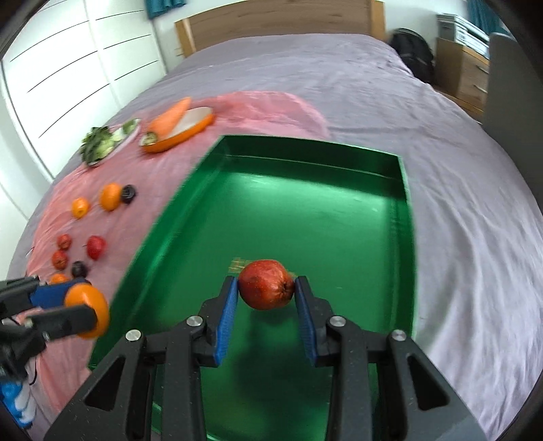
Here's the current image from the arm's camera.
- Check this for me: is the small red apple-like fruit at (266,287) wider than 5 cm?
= no
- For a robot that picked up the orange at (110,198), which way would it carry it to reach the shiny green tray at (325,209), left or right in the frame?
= right
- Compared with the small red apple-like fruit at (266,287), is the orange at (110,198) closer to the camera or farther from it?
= farther
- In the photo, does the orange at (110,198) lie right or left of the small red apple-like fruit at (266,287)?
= left
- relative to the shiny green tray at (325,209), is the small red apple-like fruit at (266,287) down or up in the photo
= down
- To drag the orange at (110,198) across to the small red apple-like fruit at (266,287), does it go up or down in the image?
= down
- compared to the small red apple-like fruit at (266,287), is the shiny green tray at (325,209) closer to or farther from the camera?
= farther
